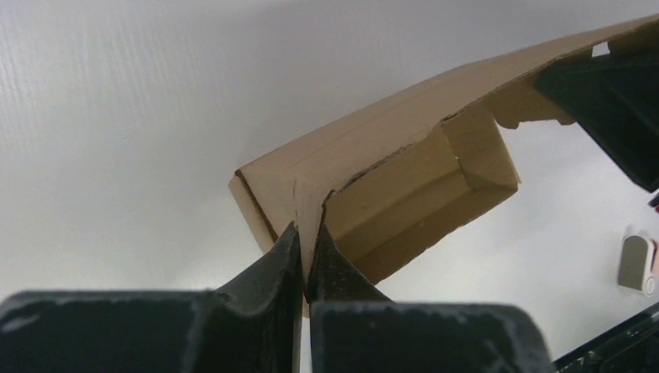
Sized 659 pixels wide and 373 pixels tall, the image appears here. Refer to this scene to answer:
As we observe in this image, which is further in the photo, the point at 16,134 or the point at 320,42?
the point at 320,42

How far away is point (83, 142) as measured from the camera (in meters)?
0.215

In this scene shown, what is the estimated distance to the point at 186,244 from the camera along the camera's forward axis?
0.241 meters

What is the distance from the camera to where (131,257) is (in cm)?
22.9

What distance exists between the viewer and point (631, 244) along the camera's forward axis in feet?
1.367

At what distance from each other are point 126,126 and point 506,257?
0.335 m

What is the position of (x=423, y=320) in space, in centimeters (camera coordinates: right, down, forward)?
(0.8, 1.2, 3.3)

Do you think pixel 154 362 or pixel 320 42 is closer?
pixel 154 362

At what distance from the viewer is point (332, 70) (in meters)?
0.272

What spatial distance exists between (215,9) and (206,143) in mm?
87

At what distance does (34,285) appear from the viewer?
0.689 feet

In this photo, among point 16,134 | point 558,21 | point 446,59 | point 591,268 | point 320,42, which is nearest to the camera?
point 16,134

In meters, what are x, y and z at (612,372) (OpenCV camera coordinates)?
(0.313, 0.206, 0.413)

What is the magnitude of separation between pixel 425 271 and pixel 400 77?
16.2 cm

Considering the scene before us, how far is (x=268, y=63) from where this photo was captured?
0.832 feet

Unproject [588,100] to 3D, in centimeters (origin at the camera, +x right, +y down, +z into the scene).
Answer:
(13.2, -4.4, 18.8)

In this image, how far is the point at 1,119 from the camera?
7.85 inches

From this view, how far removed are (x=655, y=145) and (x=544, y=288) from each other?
24.6 cm

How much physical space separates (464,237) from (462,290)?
0.048 meters

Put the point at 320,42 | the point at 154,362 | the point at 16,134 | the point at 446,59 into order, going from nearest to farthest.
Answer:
1. the point at 154,362
2. the point at 16,134
3. the point at 320,42
4. the point at 446,59

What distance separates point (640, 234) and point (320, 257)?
1.617ft

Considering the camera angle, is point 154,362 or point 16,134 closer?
point 154,362

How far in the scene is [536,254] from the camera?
1.202ft
